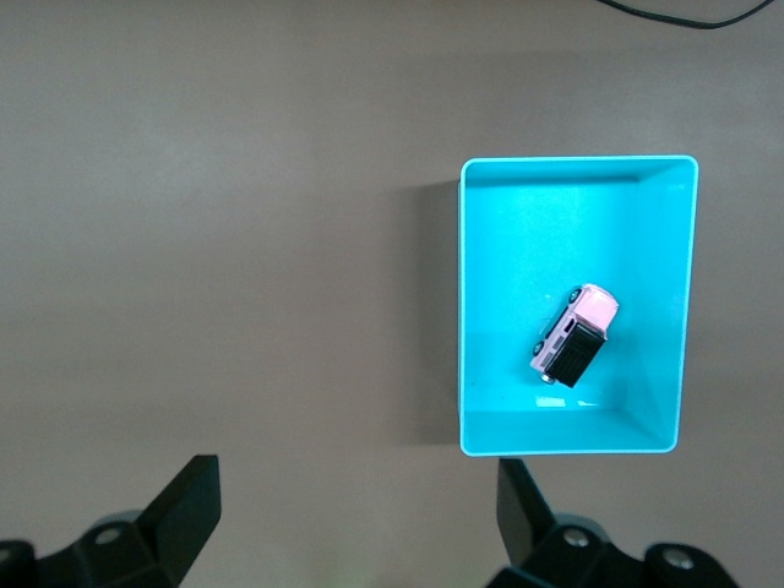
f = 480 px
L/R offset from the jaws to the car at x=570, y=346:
Right 20.5 cm.
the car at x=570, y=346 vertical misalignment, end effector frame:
Down 3.6 cm.
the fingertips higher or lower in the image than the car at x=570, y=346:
Lower.
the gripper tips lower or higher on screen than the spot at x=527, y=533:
Higher.
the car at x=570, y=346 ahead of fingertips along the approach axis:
34.8 cm.
